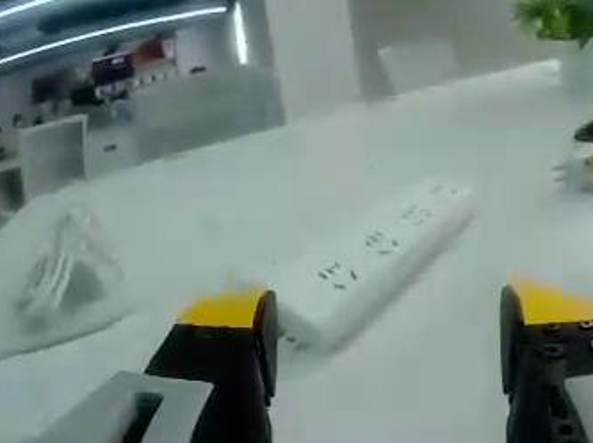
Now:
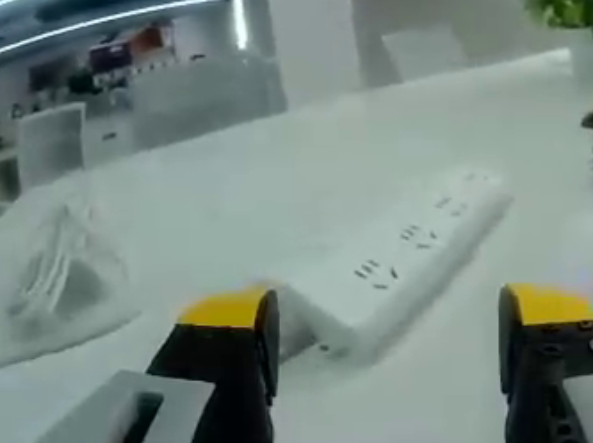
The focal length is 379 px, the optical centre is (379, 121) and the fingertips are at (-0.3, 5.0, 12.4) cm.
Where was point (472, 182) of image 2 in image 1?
[441, 194]
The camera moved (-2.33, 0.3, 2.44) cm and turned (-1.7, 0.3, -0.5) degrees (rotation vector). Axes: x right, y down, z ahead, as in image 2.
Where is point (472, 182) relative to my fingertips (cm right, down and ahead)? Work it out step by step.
Same point in image 1: (441, 194)
Lens distortion: small
With the camera's turn undone = (441, 194) rotated by (1.7, -0.3, 0.5) degrees = (438, 183)
Parallax in x = 438 - 472 = -34 px
Pixels from centre = 438 - 379 = 59 px
Depth = (focal length * move right - pixels from centre * move ahead) / parallax = (379 * (-2.33) - 59 * 2.44) / (-34) = (-883.07 - 143.96) / (-34) = -1027.03 / (-34) = 30.2 cm
Right of the camera: about 7.7 cm
Down from the camera: about 5.1 cm
Offset = (right, down, depth) - fingertips = (7.7, 5.1, 30.2) - (-0.3, 5.0, 12.4) = (8.0, 0.1, 17.8) cm
Between the fingers? no
